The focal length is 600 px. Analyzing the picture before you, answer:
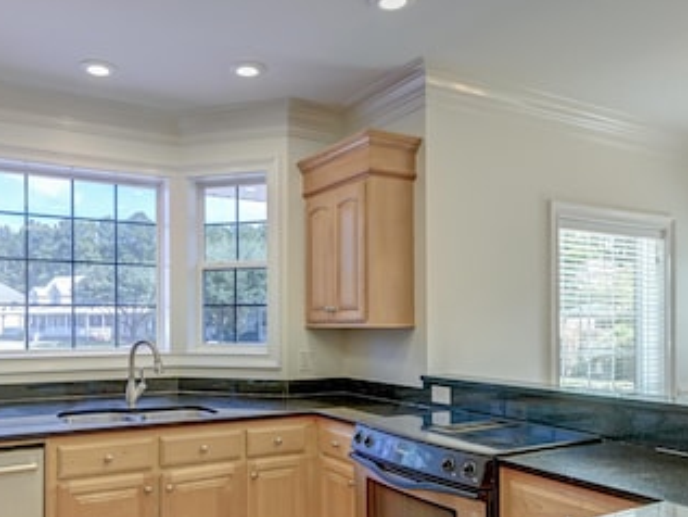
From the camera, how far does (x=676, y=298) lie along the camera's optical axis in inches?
178

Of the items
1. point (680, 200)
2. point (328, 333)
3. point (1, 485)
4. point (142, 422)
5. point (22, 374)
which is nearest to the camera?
point (1, 485)

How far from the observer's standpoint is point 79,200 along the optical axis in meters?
3.51

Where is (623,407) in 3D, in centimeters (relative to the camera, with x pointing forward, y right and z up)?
(242, 108, -59)

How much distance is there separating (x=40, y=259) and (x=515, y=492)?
280 centimetres

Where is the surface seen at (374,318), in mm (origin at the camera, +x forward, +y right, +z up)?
(3209, 147, -331)

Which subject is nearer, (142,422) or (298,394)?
(142,422)

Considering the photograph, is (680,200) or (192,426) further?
(680,200)

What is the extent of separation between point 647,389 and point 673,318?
54 cm

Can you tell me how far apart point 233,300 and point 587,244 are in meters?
2.30

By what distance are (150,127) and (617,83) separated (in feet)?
8.87

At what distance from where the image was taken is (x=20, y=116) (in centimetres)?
325

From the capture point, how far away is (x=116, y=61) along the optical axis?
9.99 feet

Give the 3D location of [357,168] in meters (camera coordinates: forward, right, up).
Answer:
(3.27, 0.05, 0.46)

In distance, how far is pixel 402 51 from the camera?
10.2ft

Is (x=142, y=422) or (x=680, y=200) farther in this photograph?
(x=680, y=200)

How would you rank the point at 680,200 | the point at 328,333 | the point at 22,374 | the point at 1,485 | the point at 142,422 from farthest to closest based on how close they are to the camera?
1. the point at 680,200
2. the point at 328,333
3. the point at 22,374
4. the point at 142,422
5. the point at 1,485

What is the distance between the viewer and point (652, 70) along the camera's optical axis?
3.49m

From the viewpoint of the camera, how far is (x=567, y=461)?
2.09 m

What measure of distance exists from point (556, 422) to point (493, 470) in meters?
0.68

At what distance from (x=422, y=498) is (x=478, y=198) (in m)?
1.80

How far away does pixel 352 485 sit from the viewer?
110 inches

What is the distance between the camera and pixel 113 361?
3423 mm
